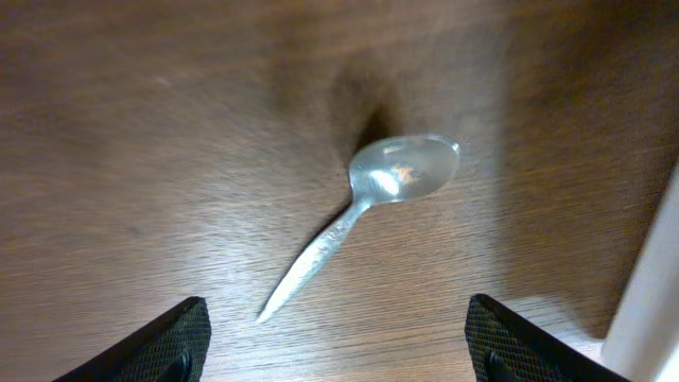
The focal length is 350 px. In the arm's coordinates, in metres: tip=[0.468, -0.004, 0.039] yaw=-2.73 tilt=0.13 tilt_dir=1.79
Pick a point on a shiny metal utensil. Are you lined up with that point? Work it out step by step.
Shiny metal utensil: pixel (404, 166)
Spot straight below the gripper: (341, 217)
Gap right in the image ≈ 0.020 m
Gap up in the image ≈ 0.028 m
Image right, in the arm's axes = (cos(yaw), sin(yaw)) = (cos(-2.73), sin(-2.73)) = (-0.916, -0.400)
Image up, in the arm's axes = (-sin(yaw), cos(yaw)) = (0.400, -0.916)
Move = gap right × image right + gap up × image up = 0.020 × (-0.916, -0.400) + 0.028 × (0.400, -0.916) = (-0.007, -0.034) m
Target = tip + move = (0.468, -0.004) + (-0.007, -0.034) = (0.461, -0.038) m
Distance to move = √((-0.007)² + (-0.034)²) = 0.035 m
Lined up (within 0.02 m)? 0.035 ≥ 0.02, so no
